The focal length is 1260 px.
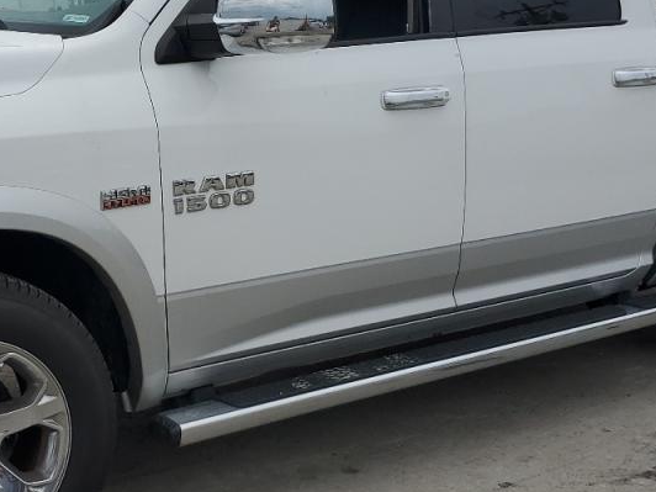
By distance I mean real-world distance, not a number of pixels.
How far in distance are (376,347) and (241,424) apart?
2.42ft

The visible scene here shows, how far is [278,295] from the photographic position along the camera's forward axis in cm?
383

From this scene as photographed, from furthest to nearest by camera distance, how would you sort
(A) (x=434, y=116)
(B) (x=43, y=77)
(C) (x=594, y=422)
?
(C) (x=594, y=422), (A) (x=434, y=116), (B) (x=43, y=77)

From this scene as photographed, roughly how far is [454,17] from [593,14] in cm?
74

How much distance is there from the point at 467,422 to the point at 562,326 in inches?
21.4

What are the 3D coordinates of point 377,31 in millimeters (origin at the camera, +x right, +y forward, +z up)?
(161, 4165, 703)

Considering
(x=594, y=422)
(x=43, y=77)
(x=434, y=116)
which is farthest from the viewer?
(x=594, y=422)

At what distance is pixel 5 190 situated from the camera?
10.4 ft

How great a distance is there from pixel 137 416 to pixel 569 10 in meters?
2.24

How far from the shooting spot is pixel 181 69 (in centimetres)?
355

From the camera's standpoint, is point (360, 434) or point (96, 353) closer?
point (96, 353)

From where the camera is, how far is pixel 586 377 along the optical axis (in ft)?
18.2

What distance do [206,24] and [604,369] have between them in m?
2.90

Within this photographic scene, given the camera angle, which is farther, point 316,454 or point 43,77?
point 316,454

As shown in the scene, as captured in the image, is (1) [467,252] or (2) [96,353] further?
(1) [467,252]

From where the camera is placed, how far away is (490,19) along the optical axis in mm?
4392

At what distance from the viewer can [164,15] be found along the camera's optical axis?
3544 millimetres

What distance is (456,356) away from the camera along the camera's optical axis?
427 centimetres

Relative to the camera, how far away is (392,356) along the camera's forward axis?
425 cm

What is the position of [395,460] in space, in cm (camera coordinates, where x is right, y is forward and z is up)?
(23, 449, -75)

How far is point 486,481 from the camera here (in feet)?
14.2

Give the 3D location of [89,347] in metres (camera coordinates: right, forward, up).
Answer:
(-0.64, 3.38, -0.27)

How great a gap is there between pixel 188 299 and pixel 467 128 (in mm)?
1180
